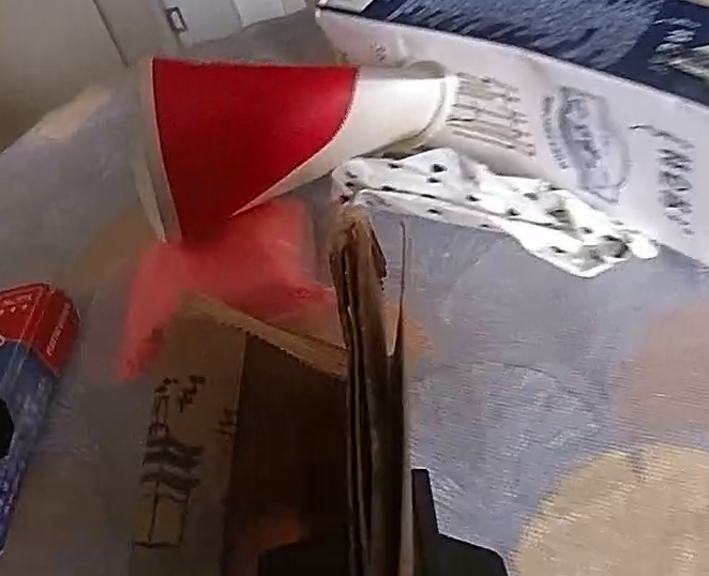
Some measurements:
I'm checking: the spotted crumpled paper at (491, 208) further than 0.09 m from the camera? Yes.
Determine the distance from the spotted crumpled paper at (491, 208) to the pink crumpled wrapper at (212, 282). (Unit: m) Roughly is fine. 0.07 m.
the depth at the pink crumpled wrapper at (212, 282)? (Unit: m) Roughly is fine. 0.17 m.
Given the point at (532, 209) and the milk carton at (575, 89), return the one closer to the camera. The milk carton at (575, 89).
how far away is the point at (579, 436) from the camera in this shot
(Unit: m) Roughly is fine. 0.14 m.
